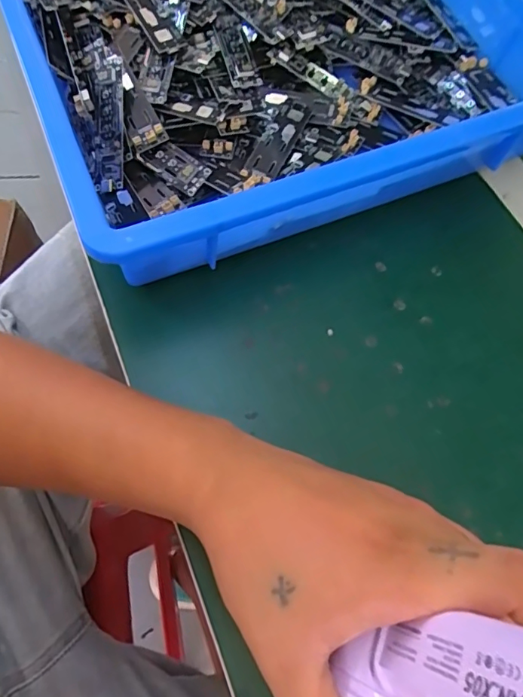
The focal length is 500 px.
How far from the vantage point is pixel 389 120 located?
1.267ft

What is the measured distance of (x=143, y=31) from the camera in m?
0.354

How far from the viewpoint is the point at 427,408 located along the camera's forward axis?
0.316m

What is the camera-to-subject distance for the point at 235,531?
9.00 inches

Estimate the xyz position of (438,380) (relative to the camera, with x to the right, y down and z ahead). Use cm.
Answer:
(10.9, 1.8, 32.4)

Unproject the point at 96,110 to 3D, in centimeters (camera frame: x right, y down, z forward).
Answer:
(-11.8, -17.1, 33.0)

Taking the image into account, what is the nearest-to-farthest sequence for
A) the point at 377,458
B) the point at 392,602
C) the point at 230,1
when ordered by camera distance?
the point at 392,602, the point at 377,458, the point at 230,1

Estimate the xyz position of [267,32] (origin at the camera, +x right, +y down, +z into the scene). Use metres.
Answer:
(0.004, -0.246, 0.365)

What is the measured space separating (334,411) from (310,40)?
0.288m

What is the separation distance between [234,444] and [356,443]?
0.279ft

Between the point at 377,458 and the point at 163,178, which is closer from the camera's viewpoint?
the point at 377,458

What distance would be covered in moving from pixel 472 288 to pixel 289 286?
0.416 ft

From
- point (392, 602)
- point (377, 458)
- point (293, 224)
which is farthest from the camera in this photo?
point (293, 224)

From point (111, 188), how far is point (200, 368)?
0.139 meters

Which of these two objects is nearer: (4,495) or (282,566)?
(282,566)

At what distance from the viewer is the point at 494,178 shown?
1.269 ft

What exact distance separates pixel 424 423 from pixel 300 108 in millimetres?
243

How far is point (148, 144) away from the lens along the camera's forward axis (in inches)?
12.98

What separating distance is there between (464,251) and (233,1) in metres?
0.262

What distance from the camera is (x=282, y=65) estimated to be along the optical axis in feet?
1.249

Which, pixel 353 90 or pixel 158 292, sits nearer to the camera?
pixel 158 292

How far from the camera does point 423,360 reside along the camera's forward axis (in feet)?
1.071

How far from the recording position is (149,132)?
32.7cm
